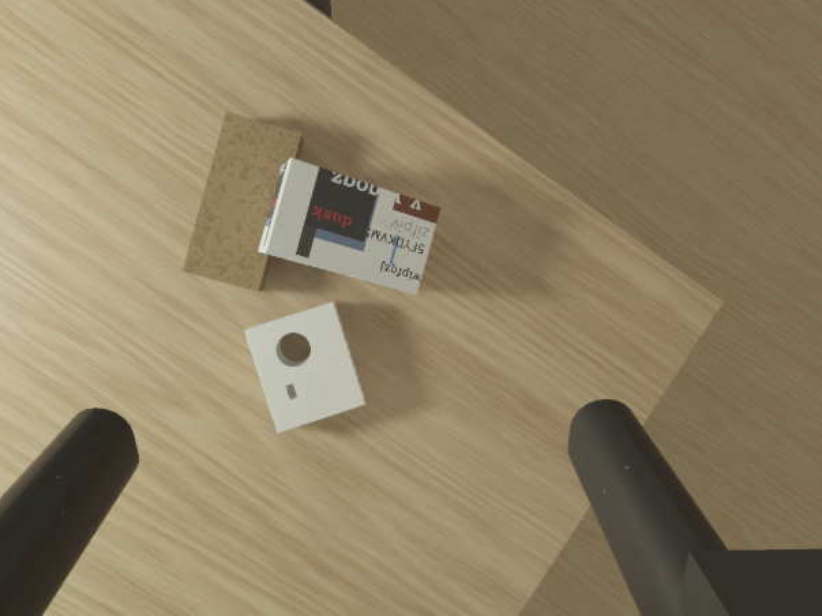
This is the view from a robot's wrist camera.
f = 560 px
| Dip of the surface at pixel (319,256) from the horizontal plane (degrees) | 15 |
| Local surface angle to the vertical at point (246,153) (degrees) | 90 |
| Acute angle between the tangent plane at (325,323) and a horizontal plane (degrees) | 0 |
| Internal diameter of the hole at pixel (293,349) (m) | 0.02 |
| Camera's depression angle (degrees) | 83 |
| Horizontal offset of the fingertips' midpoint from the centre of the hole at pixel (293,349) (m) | 0.04 |
